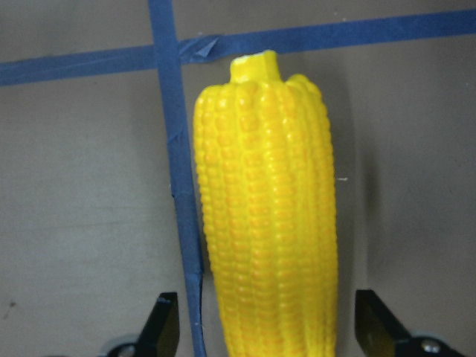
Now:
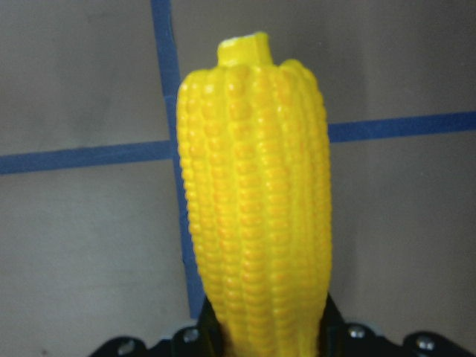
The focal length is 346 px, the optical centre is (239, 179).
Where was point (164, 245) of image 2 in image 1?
[150, 176]
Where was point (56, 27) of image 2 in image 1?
out of view
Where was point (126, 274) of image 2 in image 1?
[105, 211]
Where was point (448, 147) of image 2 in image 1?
out of view
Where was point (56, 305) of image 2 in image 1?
[25, 249]
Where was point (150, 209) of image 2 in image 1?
[132, 132]
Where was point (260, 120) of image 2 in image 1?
moved
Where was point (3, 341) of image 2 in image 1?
out of view
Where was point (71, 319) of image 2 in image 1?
[44, 265]
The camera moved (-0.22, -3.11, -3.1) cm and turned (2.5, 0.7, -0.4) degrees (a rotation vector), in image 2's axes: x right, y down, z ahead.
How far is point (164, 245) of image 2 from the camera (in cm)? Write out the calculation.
Match in image 1: (150, 176)
Lens distortion: small
With the camera's turn undone = (150, 176) rotated by (-2.5, -0.7, 0.4) degrees = (145, 190)
Disparity in y = 190 - 245 = -55 px
Pixels from centre = 190 - 179 = 11 px
Depth = (focal length * move down - pixels from centre * move ahead) / disparity = (346 * (-3.11) - 11 * (-3.1)) / (-55) = (-1076.06 - (-34.1)) / (-55) = -1041.96 / (-55) = 18.9 cm
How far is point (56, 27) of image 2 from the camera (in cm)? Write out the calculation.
Match in image 1: out of view, so can't triangulate
Depth by eye ≈ 17.4 cm
